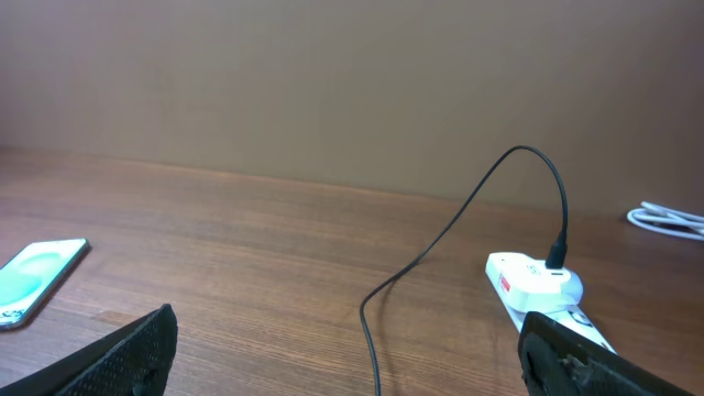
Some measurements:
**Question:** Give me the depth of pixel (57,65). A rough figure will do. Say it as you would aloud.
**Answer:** six hundred seventy-eight millimetres

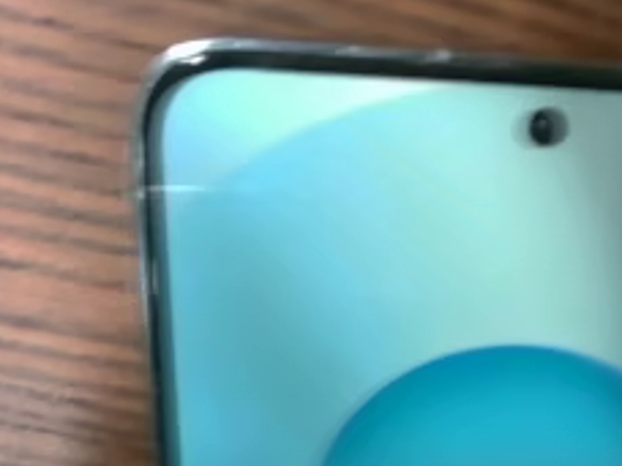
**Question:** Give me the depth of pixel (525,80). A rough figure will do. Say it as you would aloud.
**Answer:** seventy-eight millimetres

